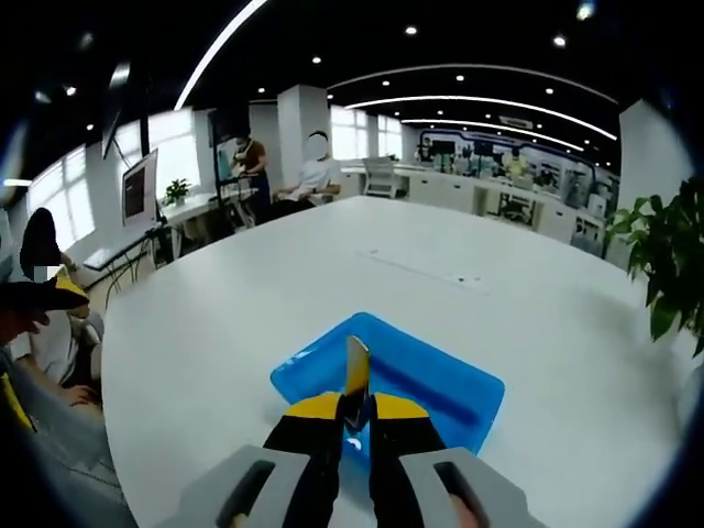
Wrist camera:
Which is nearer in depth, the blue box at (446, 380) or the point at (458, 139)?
The blue box at (446, 380), by the look of it.
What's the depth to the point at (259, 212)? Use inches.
That's 82.0 inches.
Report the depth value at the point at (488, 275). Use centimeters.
Close to 41.7 centimeters.
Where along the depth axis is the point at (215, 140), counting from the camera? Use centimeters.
That's 129.4 centimeters.
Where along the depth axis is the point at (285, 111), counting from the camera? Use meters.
Roughly 2.804 meters from the viewpoint.
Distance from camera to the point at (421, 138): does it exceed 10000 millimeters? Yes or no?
no
